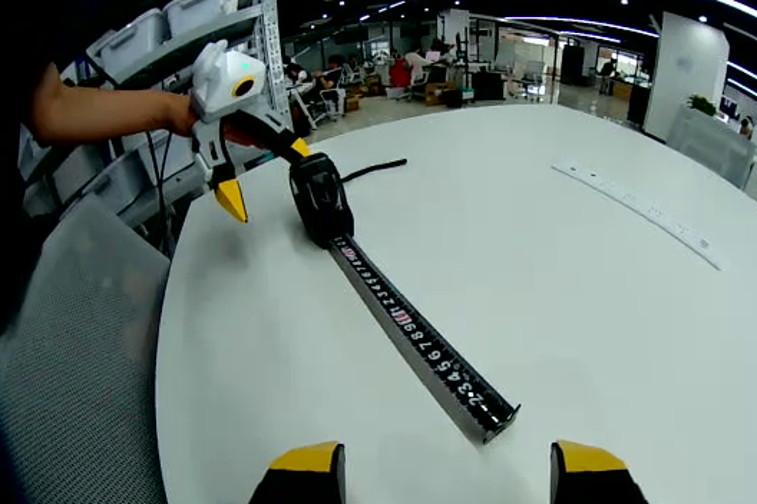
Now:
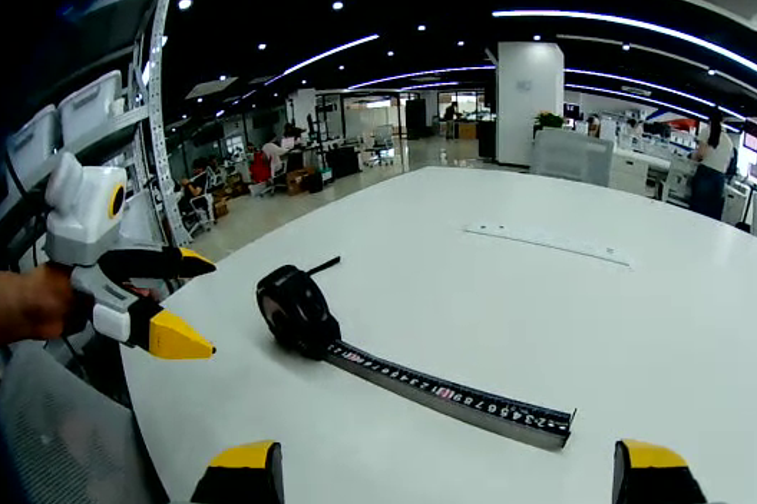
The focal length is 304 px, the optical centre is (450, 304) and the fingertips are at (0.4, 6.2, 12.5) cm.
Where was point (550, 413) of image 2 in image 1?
[491, 393]
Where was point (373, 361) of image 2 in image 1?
[363, 262]
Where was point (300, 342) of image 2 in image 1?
[310, 227]
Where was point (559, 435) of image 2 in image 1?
[483, 428]
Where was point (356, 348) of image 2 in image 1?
[357, 246]
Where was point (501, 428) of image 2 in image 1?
[430, 383]
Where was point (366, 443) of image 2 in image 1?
[307, 337]
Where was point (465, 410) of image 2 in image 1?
[407, 344]
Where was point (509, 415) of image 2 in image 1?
[446, 372]
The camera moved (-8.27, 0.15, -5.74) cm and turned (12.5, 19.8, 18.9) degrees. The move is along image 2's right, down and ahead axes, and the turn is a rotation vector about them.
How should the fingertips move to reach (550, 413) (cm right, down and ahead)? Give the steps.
Match in image 1: (491, 393)
Lens distortion: small
Corrected for the turn = (491, 393) rotated by (-12.5, -19.8, -18.9) degrees = (426, 468)
Disparity in x = 426 - 550 = -124 px
Pixels from centre = 426 - 450 = -24 px
Depth = (focal length · move right - pixels from centre · move ahead) / disparity = (304 · (-8.27) - (-24) · (-5.74)) / (-124) = (-2514.08 - 137.76) / (-124) = -2651.84 / (-124) = 21.4 cm
Right of the camera ≈ 7.6 cm
Down from the camera ≈ 8.4 cm
Offset = (right, down, depth) - fingertips = (7.6, 8.4, 21.4) - (0.4, 6.2, 12.5) = (7.2, 2.2, 8.9) cm
If I closed now, would that point be between the fingertips? no
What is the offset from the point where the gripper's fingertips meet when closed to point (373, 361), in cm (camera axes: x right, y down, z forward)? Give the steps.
Match in image 1: (363, 262)
Lens distortion: small
Corrected for the turn = (363, 262) rotated by (-12.5, -19.8, -18.9) degrees = (232, 383)
Disparity in x = 232 - 373 = -141 px
Pixels from centre = 232 - 450 = -218 px
Depth = (focal length · move right - pixels from centre · move ahead) / disparity = (304 · (-8.27) - (-218) · (-5.74)) / (-141) = (-2514.08 - 1251.32) / (-141) = -3765.4 / (-141) = 26.7 cm
Right of the camera ≈ -7.0 cm
Down from the camera ≈ 5.2 cm
Offset = (right, down, depth) - fingertips = (-7.0, 5.2, 26.7) - (0.4, 6.2, 12.5) = (-7.4, -1.0, 14.2) cm
If I closed now, would that point be between the fingertips? no
